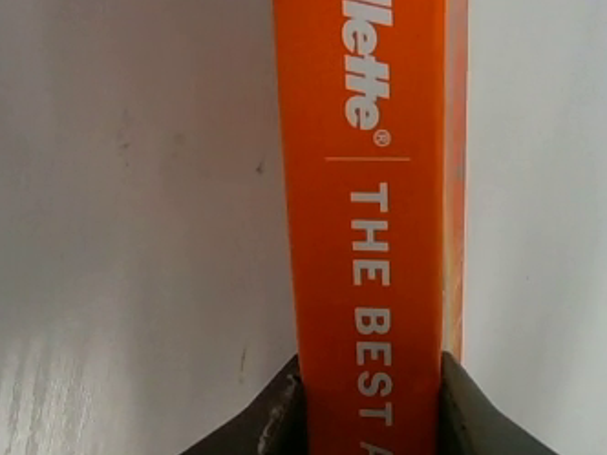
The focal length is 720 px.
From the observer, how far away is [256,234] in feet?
0.635

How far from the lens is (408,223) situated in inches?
4.35

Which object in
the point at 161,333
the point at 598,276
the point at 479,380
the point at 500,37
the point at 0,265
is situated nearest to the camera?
the point at 0,265

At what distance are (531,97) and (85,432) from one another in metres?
0.175

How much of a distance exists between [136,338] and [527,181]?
146 mm

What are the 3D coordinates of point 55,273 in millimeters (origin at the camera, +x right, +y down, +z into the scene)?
(-55, 11, 167)

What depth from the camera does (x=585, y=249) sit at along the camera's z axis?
0.911ft

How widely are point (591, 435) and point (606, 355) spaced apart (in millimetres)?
39

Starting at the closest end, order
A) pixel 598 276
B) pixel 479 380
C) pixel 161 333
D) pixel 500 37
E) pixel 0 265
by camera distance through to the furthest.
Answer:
pixel 0 265, pixel 161 333, pixel 500 37, pixel 479 380, pixel 598 276

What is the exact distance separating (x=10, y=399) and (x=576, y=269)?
0.209 metres

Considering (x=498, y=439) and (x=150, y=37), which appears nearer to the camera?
(x=498, y=439)

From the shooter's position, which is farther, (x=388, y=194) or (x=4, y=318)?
(x=4, y=318)

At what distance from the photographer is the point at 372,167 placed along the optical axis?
0.357 ft

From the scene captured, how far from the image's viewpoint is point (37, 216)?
16.3cm

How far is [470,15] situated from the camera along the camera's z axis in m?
0.221

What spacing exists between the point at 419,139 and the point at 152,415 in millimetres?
115

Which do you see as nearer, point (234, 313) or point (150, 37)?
point (150, 37)

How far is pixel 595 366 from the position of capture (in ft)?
0.981

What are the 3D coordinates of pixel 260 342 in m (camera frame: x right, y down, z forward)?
(-0.012, 0.032, 0.201)

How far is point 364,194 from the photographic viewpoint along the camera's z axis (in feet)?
0.361

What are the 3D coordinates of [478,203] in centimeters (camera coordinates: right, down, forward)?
(5.9, -0.8, 23.8)

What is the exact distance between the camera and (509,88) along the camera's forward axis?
0.776 ft

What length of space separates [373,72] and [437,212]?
0.023 meters
